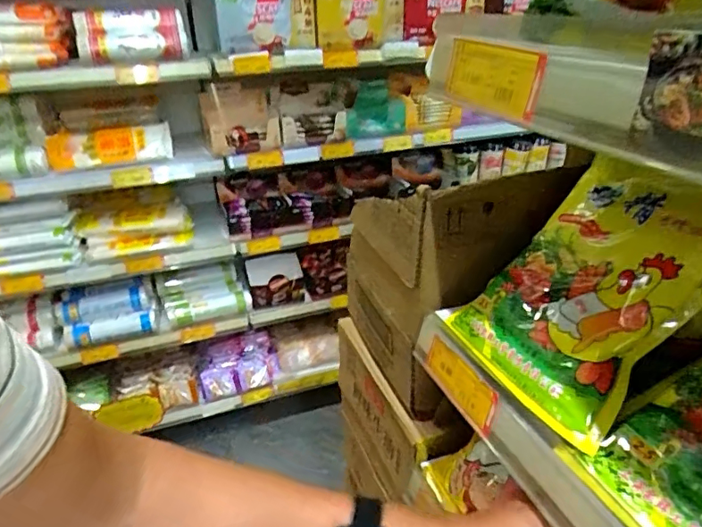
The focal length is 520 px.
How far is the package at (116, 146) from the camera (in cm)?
136.1
